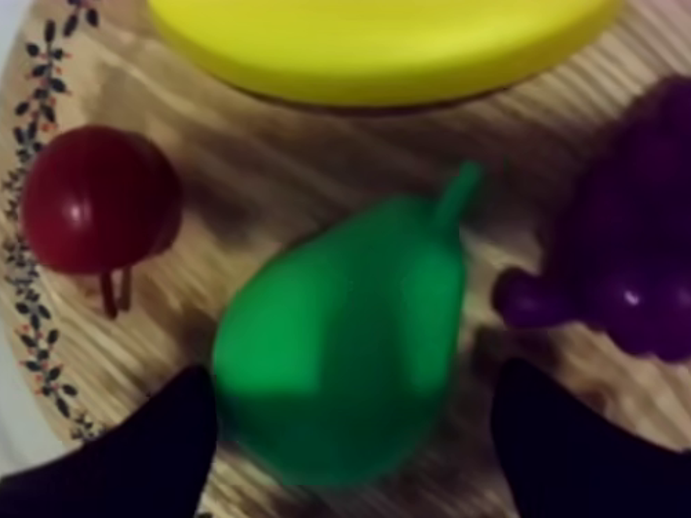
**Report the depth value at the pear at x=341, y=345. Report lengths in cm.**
About 12.1 cm from the camera.

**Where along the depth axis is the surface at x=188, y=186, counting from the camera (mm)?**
I'd say 182 mm.

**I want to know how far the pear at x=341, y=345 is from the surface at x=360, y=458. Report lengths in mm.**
That's roughly 31 mm.

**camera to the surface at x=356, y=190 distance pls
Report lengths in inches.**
Roughly 6.7 in from the viewpoint.

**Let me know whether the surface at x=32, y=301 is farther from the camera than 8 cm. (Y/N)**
Y.

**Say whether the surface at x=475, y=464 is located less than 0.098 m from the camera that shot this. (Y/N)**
N.

